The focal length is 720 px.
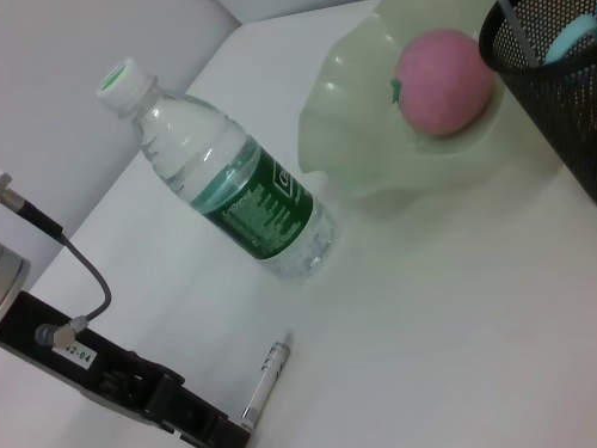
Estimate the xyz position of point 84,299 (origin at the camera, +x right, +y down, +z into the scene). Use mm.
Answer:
(-211, 74, 716)

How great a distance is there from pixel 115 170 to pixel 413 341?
1.954ft

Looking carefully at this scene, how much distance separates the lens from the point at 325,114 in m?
0.507

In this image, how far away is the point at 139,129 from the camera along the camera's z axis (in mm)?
435

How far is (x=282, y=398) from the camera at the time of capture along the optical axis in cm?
42.6

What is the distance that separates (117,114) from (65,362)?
152mm

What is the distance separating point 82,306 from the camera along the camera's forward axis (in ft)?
2.321

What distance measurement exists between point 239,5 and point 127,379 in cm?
62.0

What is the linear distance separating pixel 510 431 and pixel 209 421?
16.1 cm

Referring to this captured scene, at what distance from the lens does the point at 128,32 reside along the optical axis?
861 millimetres

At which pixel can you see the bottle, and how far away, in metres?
(225,180), 0.440 metres

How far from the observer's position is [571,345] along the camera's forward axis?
318 millimetres

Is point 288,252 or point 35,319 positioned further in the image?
point 288,252

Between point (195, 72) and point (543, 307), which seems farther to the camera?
point (195, 72)

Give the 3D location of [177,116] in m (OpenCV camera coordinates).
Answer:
(-0.072, -0.064, 0.430)

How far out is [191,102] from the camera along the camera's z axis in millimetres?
439

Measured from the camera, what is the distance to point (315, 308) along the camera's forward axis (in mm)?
456
